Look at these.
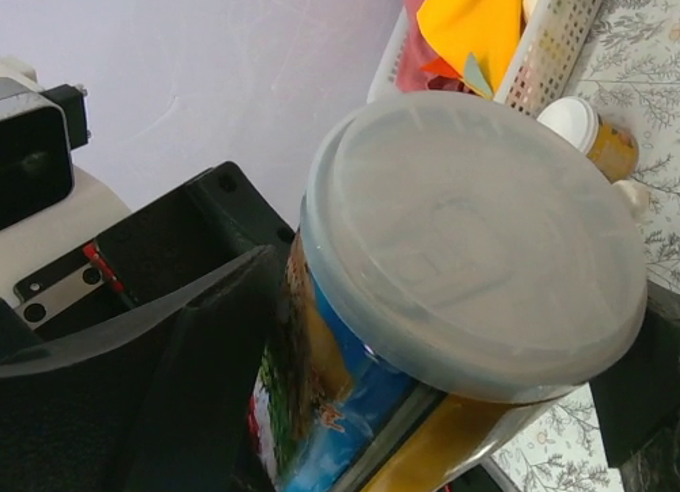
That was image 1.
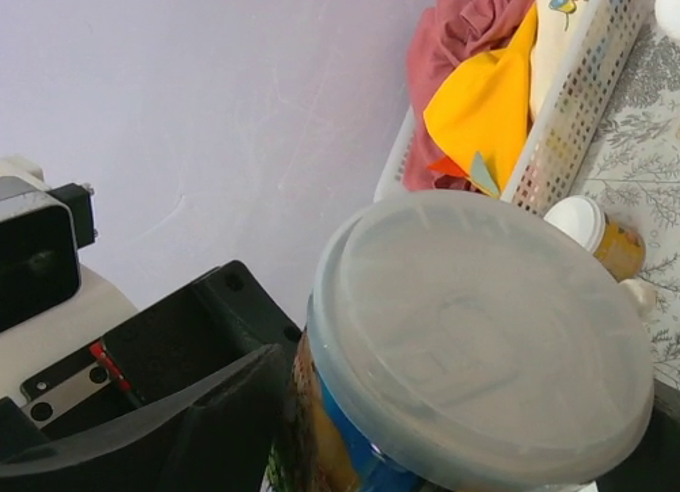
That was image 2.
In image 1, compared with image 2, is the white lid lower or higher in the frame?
Higher.

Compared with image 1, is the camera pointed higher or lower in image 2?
Higher.

